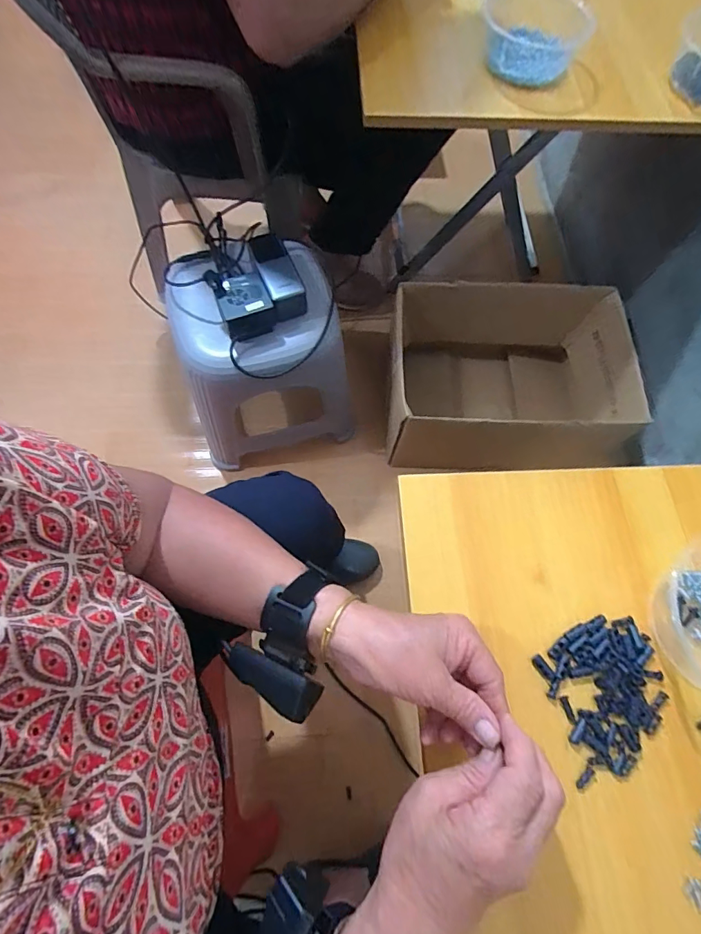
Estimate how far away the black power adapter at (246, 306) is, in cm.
65.3
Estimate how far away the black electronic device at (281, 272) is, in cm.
67.6
